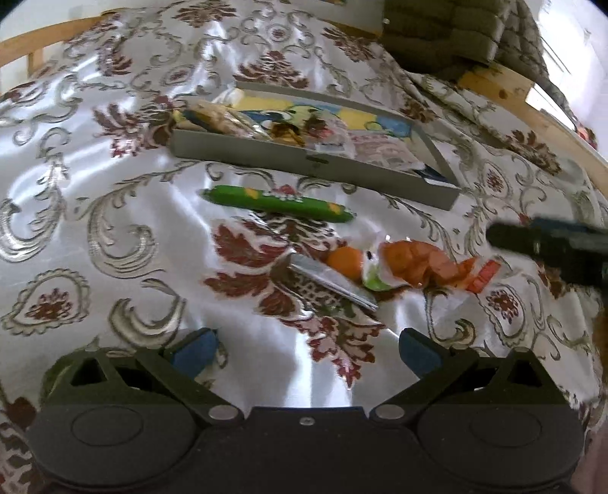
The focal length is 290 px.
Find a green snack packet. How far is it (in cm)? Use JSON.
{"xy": [233, 196], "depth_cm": 24.2}
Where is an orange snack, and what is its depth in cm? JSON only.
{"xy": [345, 259], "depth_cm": 22.9}
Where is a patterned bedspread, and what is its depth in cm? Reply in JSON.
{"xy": [114, 256], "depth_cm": 17.2}
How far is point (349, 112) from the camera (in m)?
0.467
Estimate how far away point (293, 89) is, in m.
0.447
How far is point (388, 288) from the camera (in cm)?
22.2
